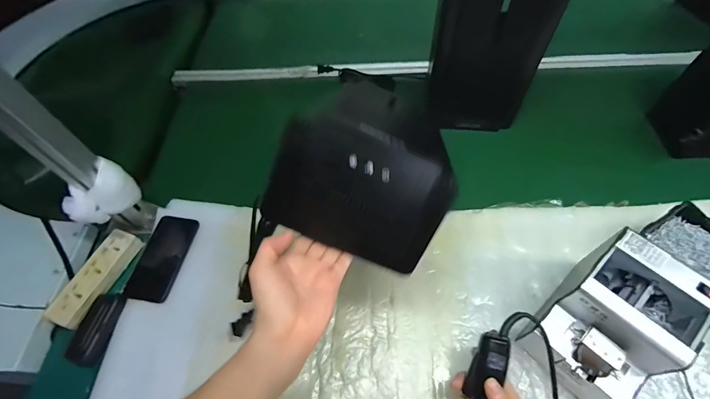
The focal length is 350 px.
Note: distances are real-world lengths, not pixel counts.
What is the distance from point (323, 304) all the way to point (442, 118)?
0.519 meters

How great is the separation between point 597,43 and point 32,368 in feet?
5.435

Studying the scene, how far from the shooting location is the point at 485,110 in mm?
721

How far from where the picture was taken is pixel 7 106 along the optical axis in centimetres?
43.1

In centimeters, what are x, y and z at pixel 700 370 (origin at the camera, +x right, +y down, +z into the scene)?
(48.7, 24.1, 49.1)

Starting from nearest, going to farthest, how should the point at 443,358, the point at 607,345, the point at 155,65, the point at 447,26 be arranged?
the point at 607,345
the point at 443,358
the point at 447,26
the point at 155,65

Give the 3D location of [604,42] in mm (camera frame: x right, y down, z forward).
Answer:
(827, -519, 1151)

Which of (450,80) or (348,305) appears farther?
(450,80)

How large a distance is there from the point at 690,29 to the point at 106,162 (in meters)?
1.480

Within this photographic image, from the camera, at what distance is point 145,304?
587 mm

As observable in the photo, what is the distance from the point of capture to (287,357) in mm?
323

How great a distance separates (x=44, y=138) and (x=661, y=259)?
828 millimetres

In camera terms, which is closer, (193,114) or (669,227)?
(669,227)

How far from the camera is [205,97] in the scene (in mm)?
883

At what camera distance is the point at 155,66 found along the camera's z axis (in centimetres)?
97.7

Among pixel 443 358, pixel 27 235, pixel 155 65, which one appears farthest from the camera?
pixel 155 65

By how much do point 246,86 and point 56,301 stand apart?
0.611m

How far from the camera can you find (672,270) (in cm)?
42.7

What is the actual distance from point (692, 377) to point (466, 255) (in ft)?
1.107

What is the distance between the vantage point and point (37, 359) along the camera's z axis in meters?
0.555

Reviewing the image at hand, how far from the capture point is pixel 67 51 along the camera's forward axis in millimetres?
1075

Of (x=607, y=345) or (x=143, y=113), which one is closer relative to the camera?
(x=607, y=345)

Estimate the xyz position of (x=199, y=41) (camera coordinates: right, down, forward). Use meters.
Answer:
(-0.477, -0.485, 1.065)
